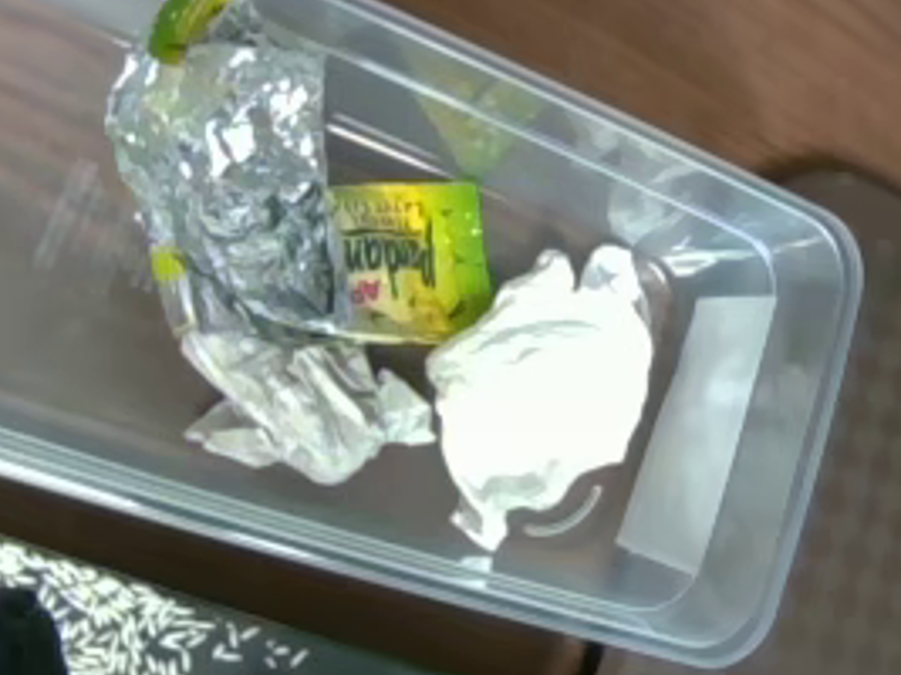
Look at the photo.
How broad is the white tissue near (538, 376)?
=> 6.3 centimeters.
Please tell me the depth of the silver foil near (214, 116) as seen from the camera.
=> 27.4 centimeters.
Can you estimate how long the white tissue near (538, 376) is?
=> 8.9 centimeters.
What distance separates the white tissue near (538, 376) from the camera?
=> 35.2 centimeters.
